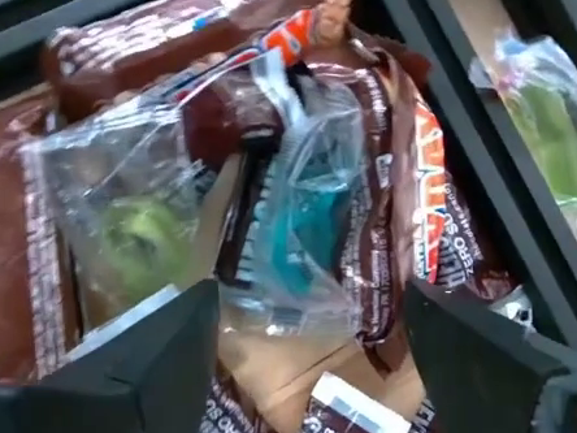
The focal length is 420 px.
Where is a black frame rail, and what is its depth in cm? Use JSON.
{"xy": [575, 315], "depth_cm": 13.1}
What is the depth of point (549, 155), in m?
0.13
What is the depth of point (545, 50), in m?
0.13
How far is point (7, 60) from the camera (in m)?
0.11
